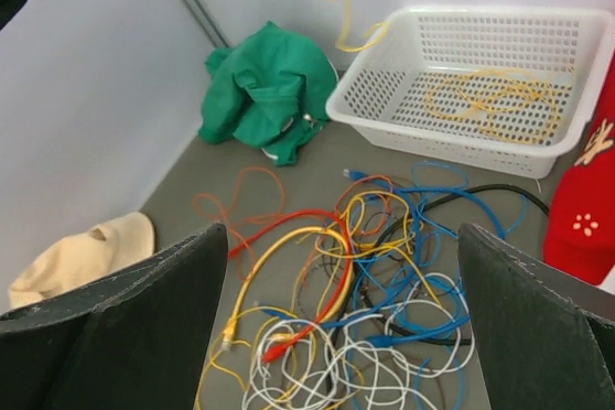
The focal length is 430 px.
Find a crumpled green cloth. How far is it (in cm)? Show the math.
Location: (270, 89)
Endpoints: (249, 146), (286, 31)
Apparent size = √((286 - 249)² + (146 - 31)²) = 121 px
Physical size ≈ 21.1 cm
Distance = focal length × physical size / apparent size = 430 × 21.1 / 121 = 75.0 cm
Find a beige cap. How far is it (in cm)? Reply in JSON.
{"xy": [78, 259], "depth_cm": 71.4}
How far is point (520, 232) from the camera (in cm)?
53.3
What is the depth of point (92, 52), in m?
0.77
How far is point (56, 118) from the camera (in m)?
0.74
